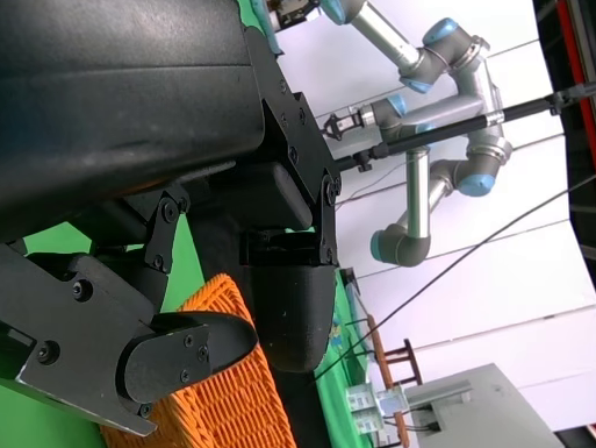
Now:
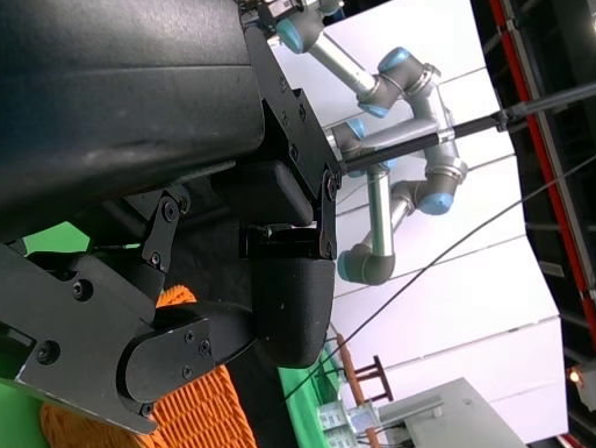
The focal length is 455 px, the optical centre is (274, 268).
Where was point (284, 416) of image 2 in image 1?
[313, 395]
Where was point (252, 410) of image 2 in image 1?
[284, 389]
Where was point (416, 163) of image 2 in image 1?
[458, 142]
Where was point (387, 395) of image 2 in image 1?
[416, 378]
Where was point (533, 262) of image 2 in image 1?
[575, 246]
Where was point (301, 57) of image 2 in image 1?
[343, 28]
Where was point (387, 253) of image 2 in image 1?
[422, 234]
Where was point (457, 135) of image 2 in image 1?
[507, 118]
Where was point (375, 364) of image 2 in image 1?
[406, 348]
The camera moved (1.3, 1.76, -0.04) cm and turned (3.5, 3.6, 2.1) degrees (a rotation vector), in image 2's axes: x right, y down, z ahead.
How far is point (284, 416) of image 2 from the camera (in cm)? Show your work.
In image 1: (313, 395)
Lens distortion: small
Without the rotation = (313, 395) rotated by (-3.5, -3.6, -2.1) degrees = (290, 424)
Disparity in y = 424 - 416 = 8 px, too small to triangulate
Depth by eye: about 92.5 cm
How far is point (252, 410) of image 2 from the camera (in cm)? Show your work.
In image 1: (284, 389)
Lens distortion: small
Without the rotation = (284, 389) rotated by (-3.5, -3.6, -2.1) degrees = (260, 419)
Disparity in y = 419 - 410 = 9 px, too small to triangulate
Depth by eye: about 93.0 cm
